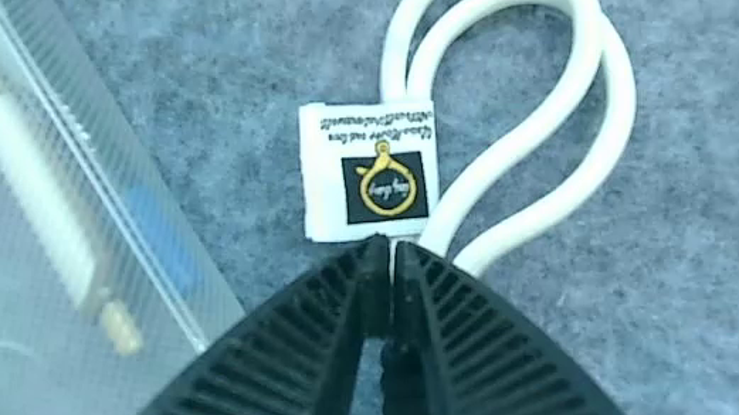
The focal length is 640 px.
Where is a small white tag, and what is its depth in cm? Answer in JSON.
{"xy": [368, 155], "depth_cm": 13.8}
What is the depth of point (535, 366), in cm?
9.0
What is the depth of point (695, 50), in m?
0.138
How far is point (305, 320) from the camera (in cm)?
10.0
